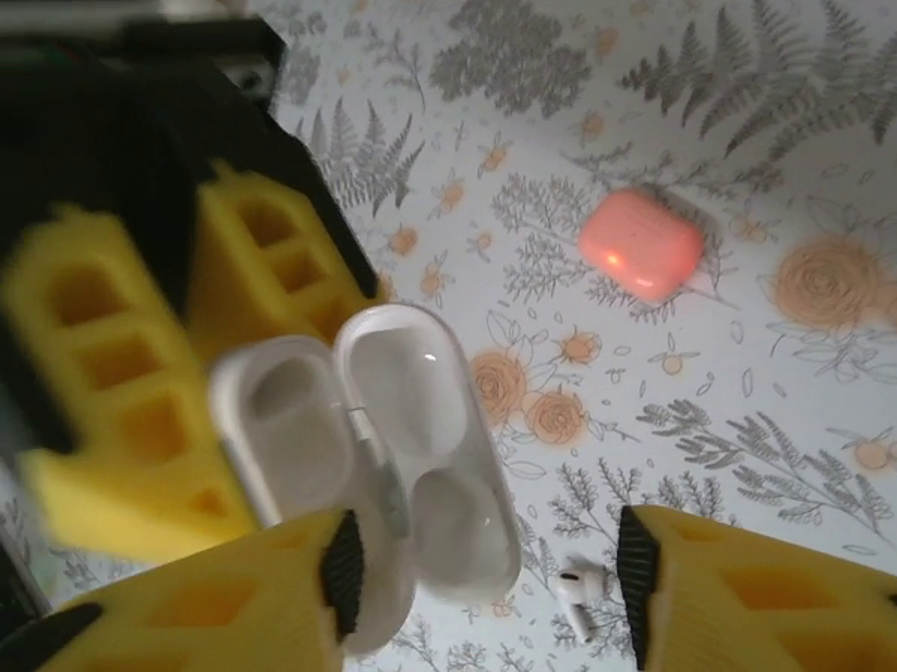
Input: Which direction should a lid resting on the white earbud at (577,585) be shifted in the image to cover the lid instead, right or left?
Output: left
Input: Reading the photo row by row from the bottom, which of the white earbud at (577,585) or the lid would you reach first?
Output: the white earbud
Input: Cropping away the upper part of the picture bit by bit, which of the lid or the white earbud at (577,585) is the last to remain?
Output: the white earbud
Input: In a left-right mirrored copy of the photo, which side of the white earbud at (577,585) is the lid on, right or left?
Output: right
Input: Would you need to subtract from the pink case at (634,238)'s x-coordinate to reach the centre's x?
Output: yes
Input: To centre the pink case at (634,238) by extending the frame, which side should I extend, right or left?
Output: right
